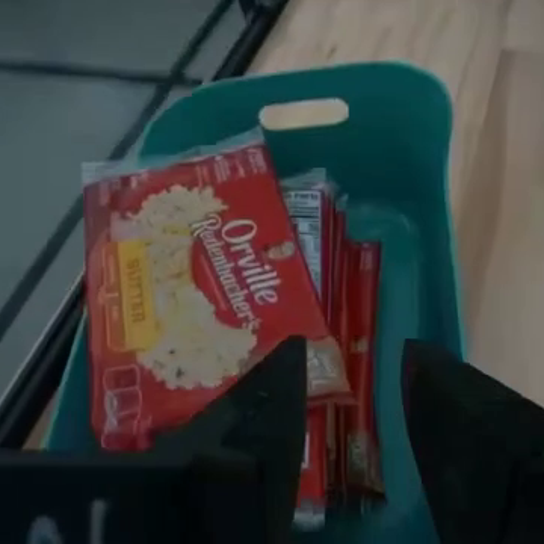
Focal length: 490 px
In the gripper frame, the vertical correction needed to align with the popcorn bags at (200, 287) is 2.7 cm down.
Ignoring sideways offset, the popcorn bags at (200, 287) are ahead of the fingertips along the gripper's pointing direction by 11.4 cm.
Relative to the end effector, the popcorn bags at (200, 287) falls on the left.
